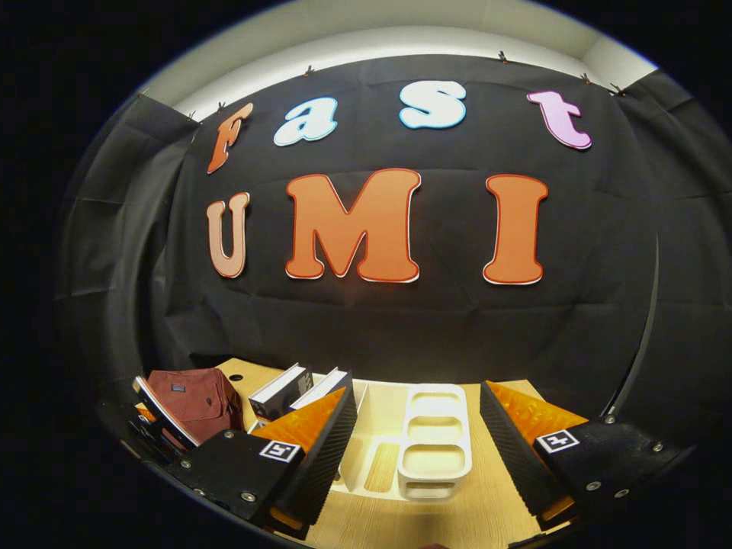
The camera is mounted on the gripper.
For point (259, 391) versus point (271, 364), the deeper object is point (271, 364).
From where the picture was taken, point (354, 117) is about 568 millimeters away.
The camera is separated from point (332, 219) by 596 millimeters.
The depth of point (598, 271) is 452 millimeters.
